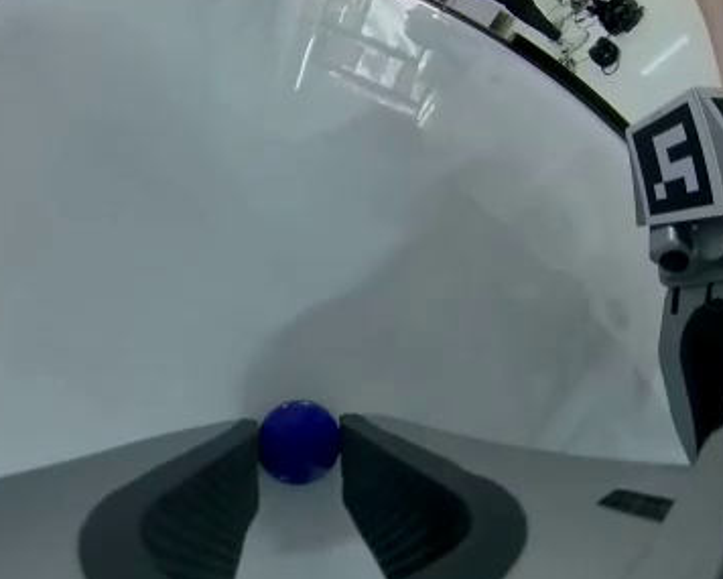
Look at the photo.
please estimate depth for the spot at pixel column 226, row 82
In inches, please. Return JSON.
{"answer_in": 7.0}
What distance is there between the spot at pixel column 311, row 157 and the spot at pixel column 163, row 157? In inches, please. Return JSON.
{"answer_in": 3.8}
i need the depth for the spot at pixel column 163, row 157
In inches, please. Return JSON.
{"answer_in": 6.0}
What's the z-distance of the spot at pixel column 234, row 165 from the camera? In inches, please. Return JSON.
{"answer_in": 6.6}
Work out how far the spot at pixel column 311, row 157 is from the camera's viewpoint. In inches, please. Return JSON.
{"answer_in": 7.4}
